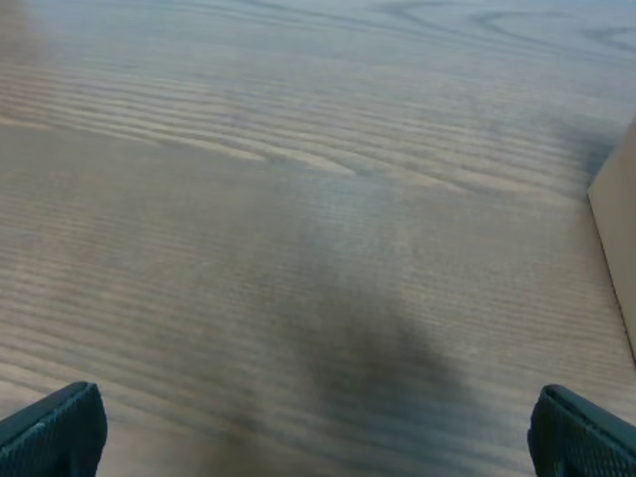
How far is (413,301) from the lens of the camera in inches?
9.85

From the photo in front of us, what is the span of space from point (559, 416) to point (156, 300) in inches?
8.15

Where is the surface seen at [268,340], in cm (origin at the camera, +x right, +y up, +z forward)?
(-2.5, -5.1, 23.3)

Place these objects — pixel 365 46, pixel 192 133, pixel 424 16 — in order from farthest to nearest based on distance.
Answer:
1. pixel 424 16
2. pixel 365 46
3. pixel 192 133

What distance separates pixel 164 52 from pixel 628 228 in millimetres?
374

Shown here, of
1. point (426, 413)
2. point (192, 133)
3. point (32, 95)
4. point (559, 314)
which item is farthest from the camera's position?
point (32, 95)

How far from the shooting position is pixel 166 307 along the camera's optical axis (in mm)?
243

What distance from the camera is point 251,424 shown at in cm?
20.6

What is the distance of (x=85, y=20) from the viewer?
1.430ft

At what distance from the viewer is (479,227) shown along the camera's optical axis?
0.286 meters

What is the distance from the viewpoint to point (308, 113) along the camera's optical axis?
0.354 metres

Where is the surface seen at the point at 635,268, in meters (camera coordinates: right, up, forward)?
(0.166, -0.016, 0.242)

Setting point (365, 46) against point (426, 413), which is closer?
point (426, 413)

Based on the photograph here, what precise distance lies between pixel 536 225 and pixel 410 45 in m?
0.223

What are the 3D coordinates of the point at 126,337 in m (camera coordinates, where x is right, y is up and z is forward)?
(-0.096, -0.050, 0.231)

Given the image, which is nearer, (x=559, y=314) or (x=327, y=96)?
(x=559, y=314)

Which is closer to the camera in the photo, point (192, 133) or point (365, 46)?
point (192, 133)

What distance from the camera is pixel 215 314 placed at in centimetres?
24.1

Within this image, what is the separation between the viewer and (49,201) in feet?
0.945

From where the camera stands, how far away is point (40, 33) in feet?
1.377

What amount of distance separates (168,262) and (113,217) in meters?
0.052

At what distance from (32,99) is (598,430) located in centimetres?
41.0

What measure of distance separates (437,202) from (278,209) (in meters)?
0.101
